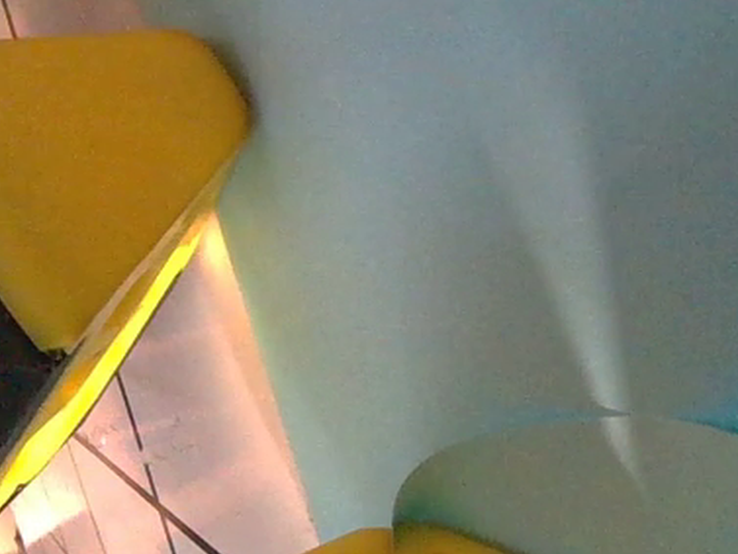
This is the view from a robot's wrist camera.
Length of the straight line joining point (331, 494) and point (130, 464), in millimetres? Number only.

119

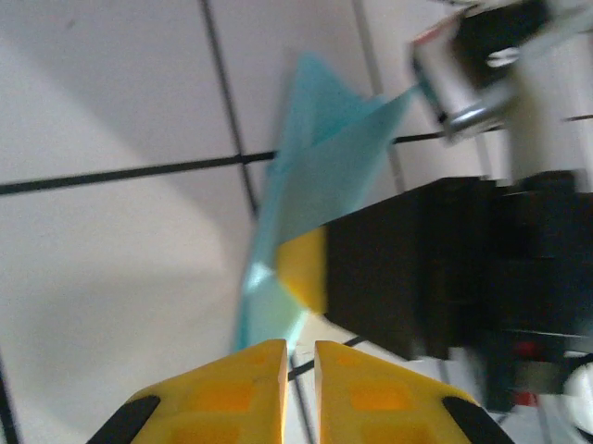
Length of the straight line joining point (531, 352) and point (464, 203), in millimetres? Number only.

47

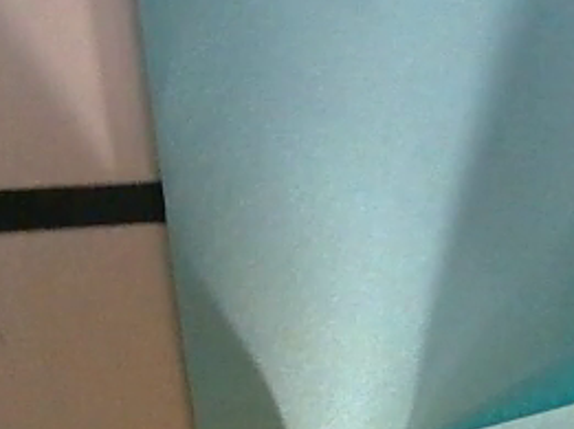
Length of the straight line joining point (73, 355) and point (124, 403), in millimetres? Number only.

7

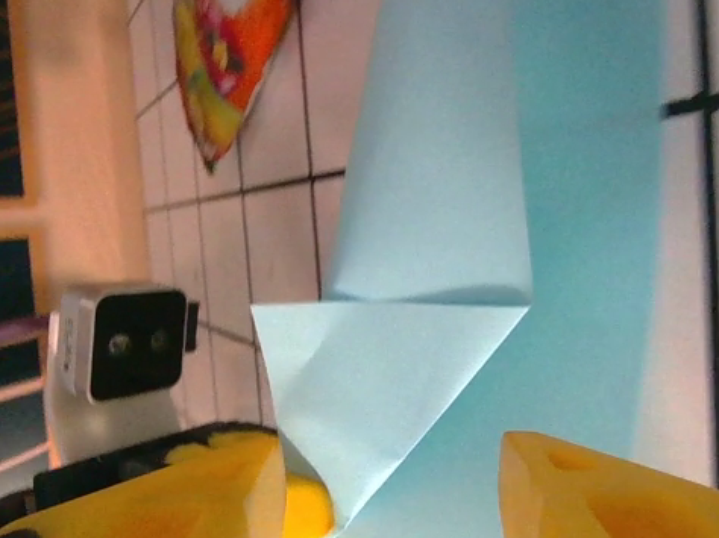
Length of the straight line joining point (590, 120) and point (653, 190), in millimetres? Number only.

26

